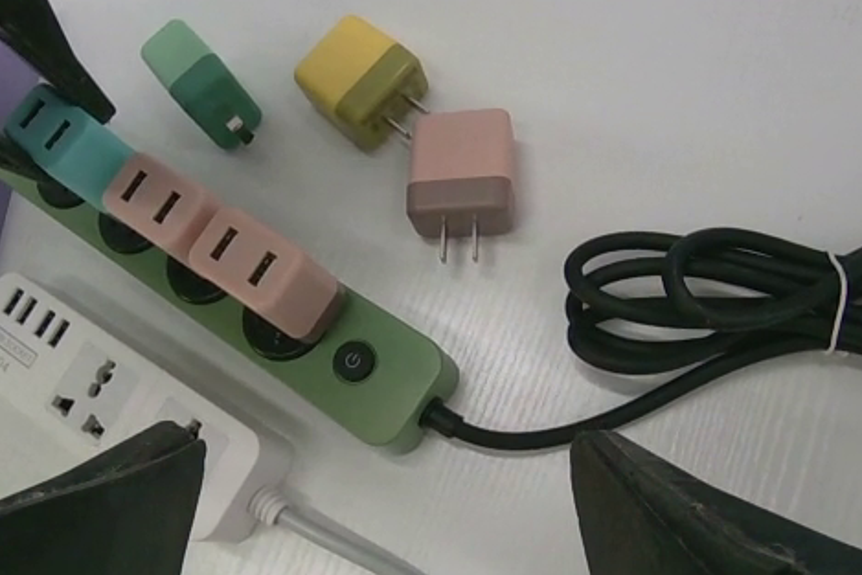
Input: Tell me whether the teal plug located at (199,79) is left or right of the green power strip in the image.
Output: Left.
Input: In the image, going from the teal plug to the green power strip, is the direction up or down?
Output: Down.
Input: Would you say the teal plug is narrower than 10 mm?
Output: No.
